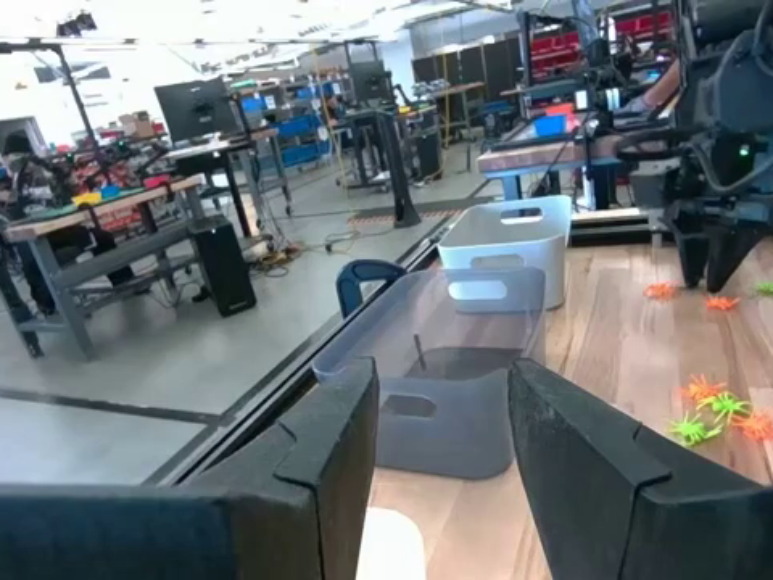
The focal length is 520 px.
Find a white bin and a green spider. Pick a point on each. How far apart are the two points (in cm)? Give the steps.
White bin: pixel (485, 247), depth ~ 54.6 cm
Green spider: pixel (690, 427), depth ~ 35.1 cm
Gap in the image plane ~ 17.7 cm
Depth gap = 54.6 - 35.1 = 19.5 cm
Total distance = sqrt(gap in the image plane**2 + depth gap**2) = sqrt(17.7**2 + 19.5**2) = 26.3 cm
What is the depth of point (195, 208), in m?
3.523
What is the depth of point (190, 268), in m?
3.796
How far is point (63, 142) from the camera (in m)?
3.700
